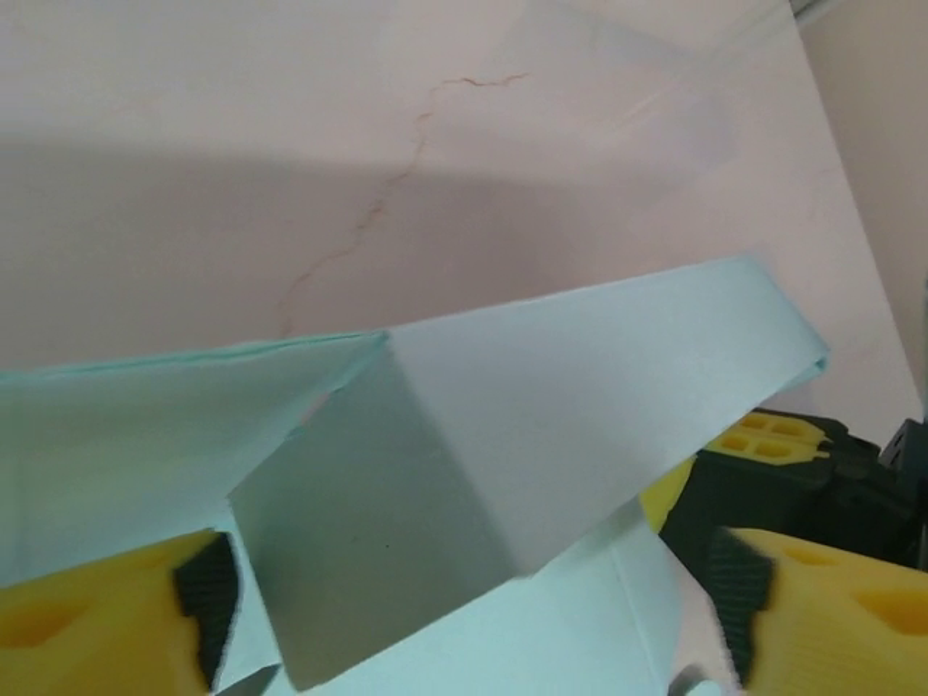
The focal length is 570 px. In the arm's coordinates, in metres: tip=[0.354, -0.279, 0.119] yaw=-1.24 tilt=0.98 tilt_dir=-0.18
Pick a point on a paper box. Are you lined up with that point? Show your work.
Paper box: pixel (403, 470)
Where the gripper would land if it went straight down: (474, 559)
Error right in the image ≈ -0.015 m
Error up in the image ≈ 0.012 m
Image right, in the arm's axes = (cos(yaw), sin(yaw)) = (cos(-1.24), sin(-1.24)) = (0.325, -0.946)
Image up, in the arm's axes = (-sin(yaw), cos(yaw)) = (0.946, 0.325)
Move = error right · image right + error up · image up = -0.015 · (0.325, -0.946) + 0.012 · (0.946, 0.325) = (0.006, 0.018) m
Target = tip + move = (0.354, -0.279) + (0.006, 0.018) = (0.360, -0.261) m
Length of the move = √(0.006² + 0.018²) = 0.019 m
Lined up (within 0.02 m)? 0.019 < 0.02, so yes
